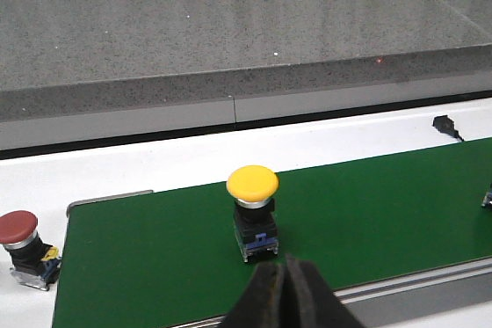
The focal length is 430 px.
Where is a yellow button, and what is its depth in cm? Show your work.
Location: (252, 184)
Edge pixels: (227, 183), (278, 183)
Size in the image = 278 - 227 = 51 px
Real size ≈ 3.7 cm
Depth = focal length · real size / size in the image = 430 · 3.7 / 51 = 31.2 cm
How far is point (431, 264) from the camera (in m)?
0.352
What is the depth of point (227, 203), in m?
0.407
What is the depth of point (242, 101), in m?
0.585
